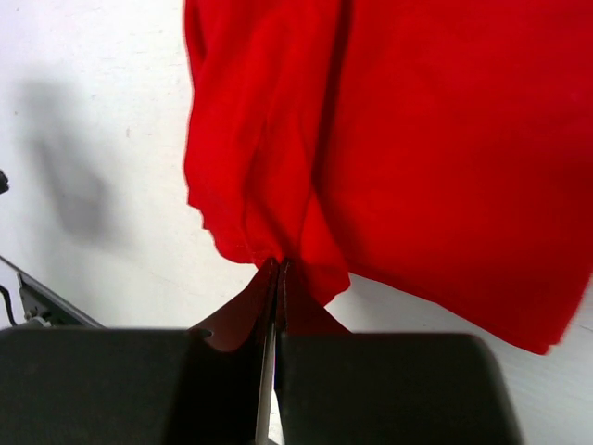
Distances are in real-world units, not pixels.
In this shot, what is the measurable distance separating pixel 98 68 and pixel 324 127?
0.659ft

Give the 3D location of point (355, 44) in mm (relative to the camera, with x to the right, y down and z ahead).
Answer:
(23, -73, 143)

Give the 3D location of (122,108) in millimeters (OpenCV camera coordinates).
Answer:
(-124, -85, 257)

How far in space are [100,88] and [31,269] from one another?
1.063 ft

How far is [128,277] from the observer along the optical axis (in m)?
0.32

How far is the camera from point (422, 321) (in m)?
0.17

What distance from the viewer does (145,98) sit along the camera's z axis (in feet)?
0.79

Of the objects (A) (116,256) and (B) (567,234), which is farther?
(A) (116,256)

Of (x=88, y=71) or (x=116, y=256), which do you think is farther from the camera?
(x=116, y=256)

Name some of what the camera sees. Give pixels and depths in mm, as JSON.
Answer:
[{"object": "t-shirt", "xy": [416, 139], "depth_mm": 142}]

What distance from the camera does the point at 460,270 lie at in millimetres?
143

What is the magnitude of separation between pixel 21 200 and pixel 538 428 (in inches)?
20.49

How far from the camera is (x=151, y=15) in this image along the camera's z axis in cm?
21.6

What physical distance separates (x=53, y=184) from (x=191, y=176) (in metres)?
0.25

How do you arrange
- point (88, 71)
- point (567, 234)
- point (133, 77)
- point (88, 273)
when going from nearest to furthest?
1. point (567, 234)
2. point (133, 77)
3. point (88, 71)
4. point (88, 273)

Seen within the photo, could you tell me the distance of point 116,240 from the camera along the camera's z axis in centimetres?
31.3

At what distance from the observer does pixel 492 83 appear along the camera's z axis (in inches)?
4.78

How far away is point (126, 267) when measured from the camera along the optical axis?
1.031ft
